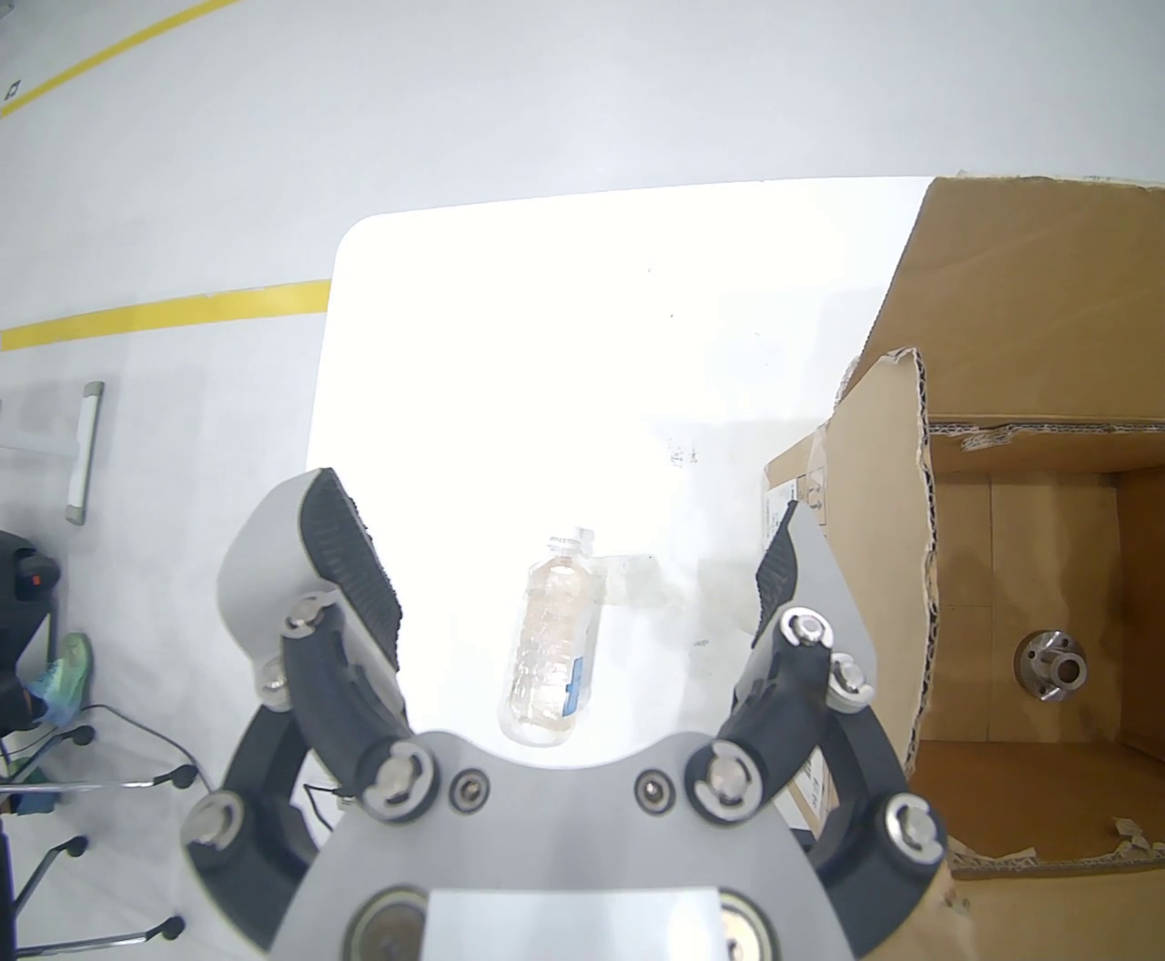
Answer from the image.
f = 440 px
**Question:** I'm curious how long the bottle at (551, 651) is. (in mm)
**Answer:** 207 mm

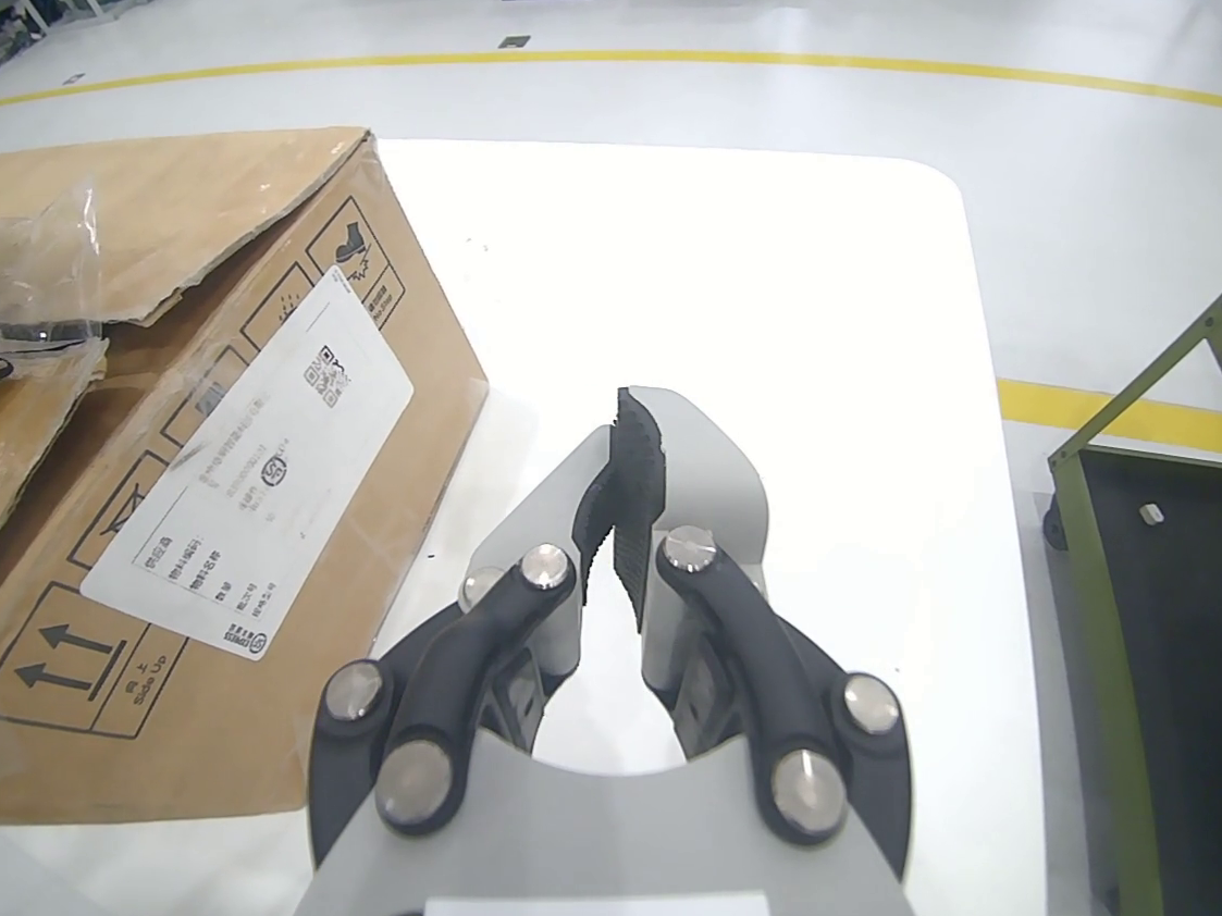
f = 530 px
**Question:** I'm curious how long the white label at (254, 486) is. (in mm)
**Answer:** 130 mm

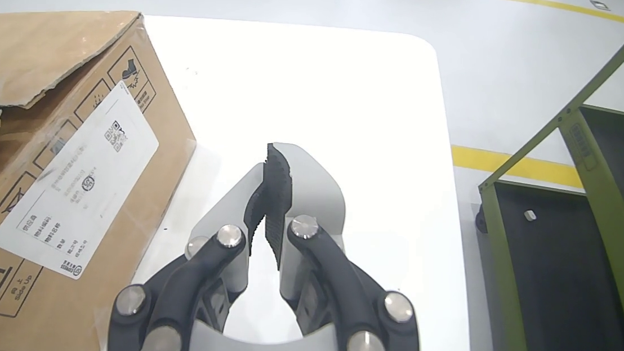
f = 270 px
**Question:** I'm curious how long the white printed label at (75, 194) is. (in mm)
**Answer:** 128 mm

